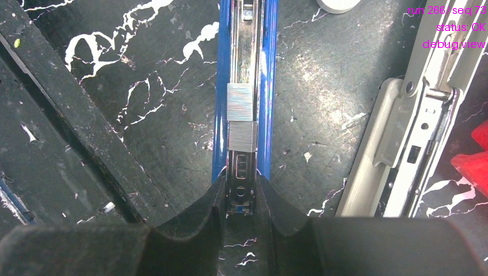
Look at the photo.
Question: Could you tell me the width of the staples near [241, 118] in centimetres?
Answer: Approx. 1.3 cm

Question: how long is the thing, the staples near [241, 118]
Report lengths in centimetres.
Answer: Approx. 1.9 cm

